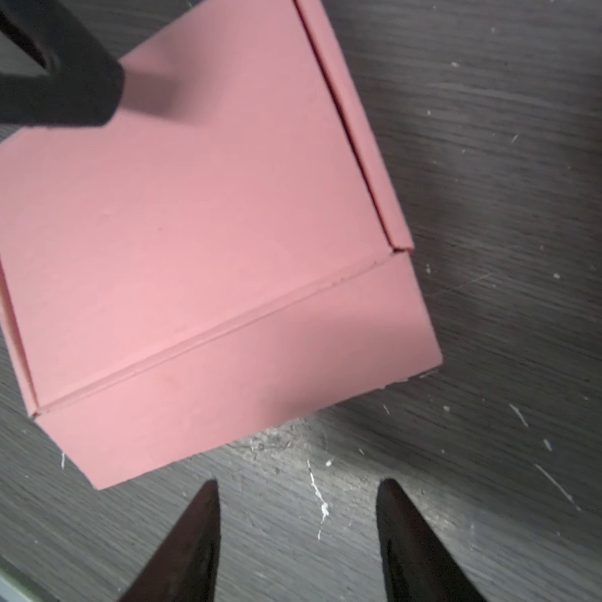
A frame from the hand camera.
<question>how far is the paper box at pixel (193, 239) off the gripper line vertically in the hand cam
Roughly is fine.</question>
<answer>That's 55 mm up, gripper frame.</answer>
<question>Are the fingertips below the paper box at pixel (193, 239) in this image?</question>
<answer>Yes.</answer>
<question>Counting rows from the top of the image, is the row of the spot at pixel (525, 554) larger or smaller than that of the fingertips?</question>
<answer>The row number is larger for the spot at pixel (525, 554).</answer>
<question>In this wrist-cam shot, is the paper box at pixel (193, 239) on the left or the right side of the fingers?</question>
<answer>Left, judging by the image.</answer>
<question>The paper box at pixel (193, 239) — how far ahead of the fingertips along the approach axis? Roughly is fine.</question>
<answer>Roughly 49 mm.</answer>
